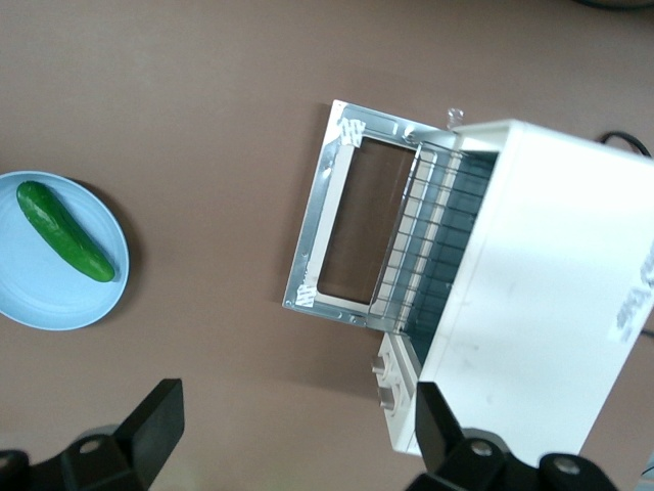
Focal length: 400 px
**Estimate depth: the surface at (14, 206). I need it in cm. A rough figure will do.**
54 cm.

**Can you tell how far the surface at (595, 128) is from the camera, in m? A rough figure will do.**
0.55 m.

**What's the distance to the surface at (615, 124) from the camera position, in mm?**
549 mm.

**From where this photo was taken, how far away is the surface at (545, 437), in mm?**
425 mm.

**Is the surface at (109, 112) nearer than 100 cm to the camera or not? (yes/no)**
Yes.

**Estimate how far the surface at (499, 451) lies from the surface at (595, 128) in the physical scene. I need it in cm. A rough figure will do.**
60 cm.

